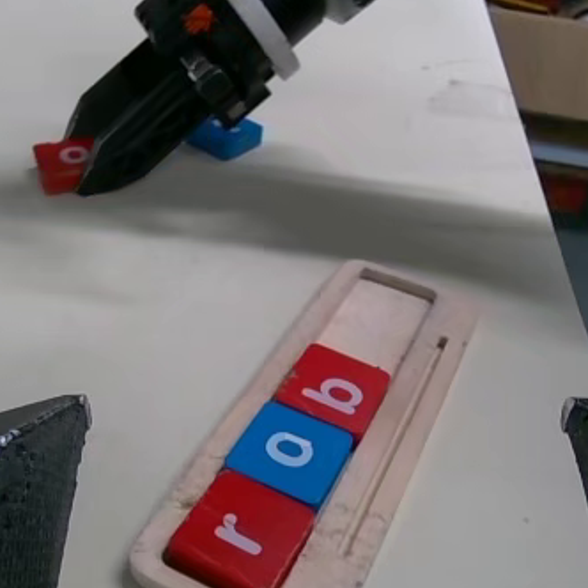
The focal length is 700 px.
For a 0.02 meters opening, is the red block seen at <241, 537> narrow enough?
No.
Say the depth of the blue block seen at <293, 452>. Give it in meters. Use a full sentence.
Relative to the camera, the blue block seen at <293, 452> sits at a depth of 0.214 meters.
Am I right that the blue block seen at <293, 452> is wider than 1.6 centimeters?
Yes.
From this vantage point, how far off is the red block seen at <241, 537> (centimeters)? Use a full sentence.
The camera sees the red block seen at <241, 537> at a depth of 19.1 centimeters.
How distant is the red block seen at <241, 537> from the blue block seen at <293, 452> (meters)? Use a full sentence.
The actual distance between the blue block seen at <293, 452> and the red block seen at <241, 537> is close to 0.035 meters.
